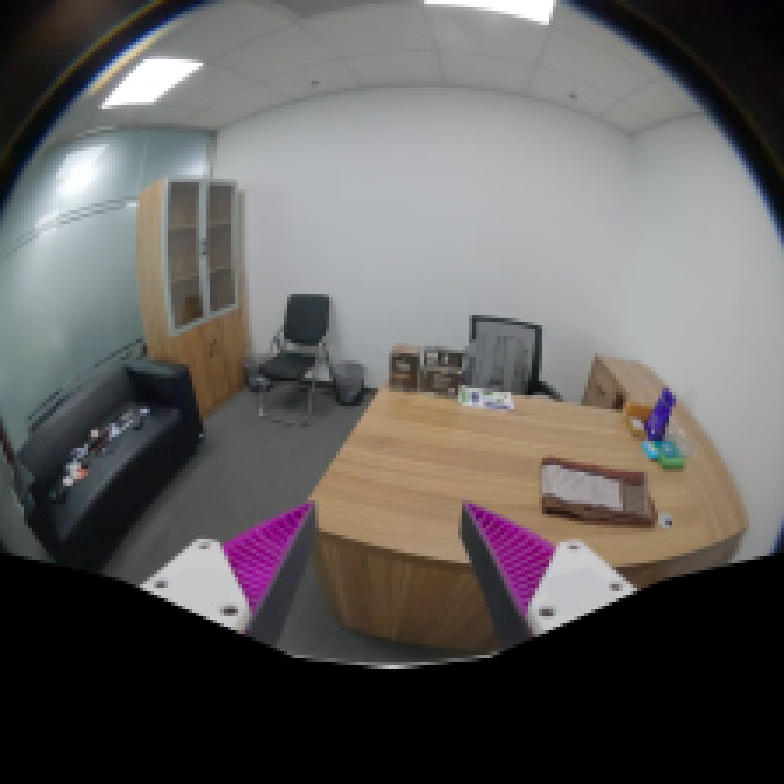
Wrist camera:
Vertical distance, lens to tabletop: 51.7 cm.
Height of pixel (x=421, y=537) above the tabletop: 0.0 cm.
